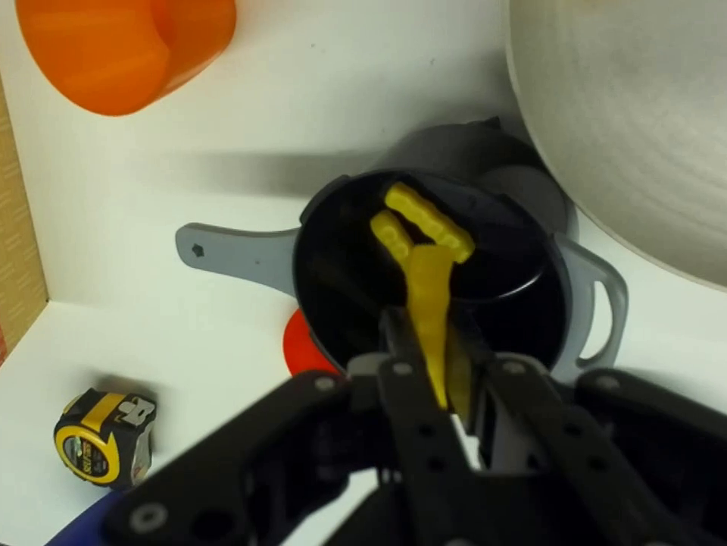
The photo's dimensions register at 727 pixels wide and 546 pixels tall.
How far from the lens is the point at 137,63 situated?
275 millimetres

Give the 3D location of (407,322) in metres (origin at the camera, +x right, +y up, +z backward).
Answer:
(0.012, -0.014, -0.156)

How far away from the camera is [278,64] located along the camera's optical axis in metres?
0.285

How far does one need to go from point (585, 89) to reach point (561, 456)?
0.196 m

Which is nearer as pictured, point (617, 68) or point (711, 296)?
point (617, 68)

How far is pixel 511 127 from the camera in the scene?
0.268 metres

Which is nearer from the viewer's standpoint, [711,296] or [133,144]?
[711,296]

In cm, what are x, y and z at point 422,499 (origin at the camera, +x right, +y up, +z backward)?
(0.8, -3.2, -8.0)

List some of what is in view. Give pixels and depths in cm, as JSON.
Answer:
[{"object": "orange cup", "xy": [129, 52], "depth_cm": 27.3}, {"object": "tape measure", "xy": [104, 439], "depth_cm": 39.6}, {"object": "yellow strip", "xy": [428, 283], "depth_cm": 17.9}]

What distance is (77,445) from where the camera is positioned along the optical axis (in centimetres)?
40.7

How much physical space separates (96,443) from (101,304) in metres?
0.103

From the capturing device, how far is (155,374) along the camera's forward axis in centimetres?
41.7

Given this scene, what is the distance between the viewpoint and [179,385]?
41.5 cm

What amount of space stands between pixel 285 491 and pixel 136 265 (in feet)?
0.989

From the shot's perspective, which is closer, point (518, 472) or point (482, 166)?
point (518, 472)

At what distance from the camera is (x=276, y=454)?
3.92 inches

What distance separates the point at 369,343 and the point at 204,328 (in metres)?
0.158

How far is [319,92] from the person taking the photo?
286mm
